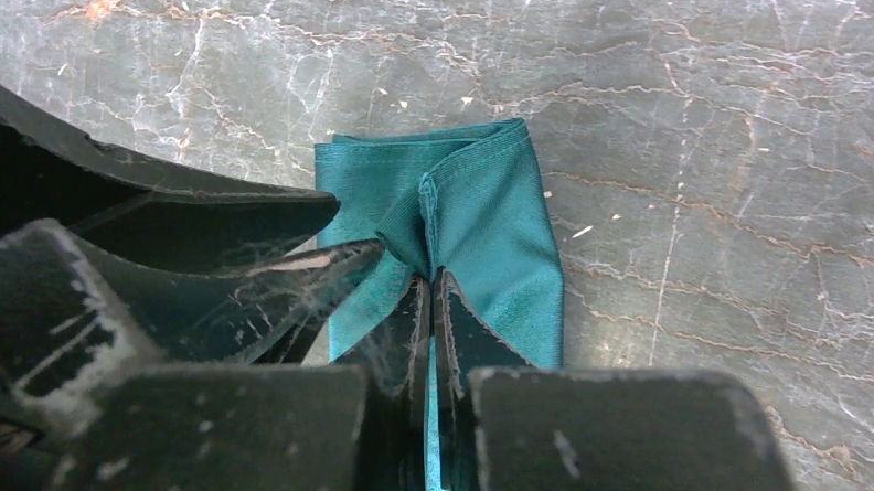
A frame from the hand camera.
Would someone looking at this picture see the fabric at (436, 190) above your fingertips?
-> yes
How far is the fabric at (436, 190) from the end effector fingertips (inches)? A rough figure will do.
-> 1 inch
